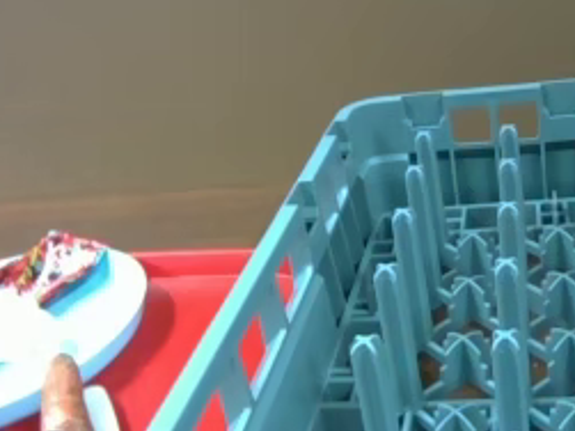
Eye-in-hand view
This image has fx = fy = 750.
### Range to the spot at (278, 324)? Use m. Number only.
0.34

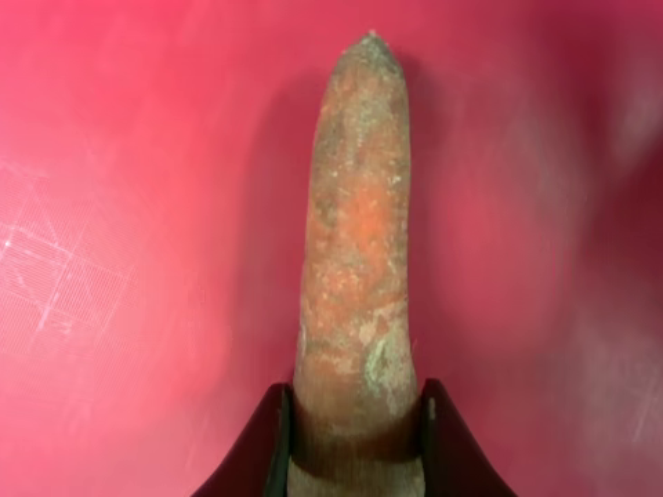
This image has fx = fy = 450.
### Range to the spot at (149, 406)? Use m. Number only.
0.10

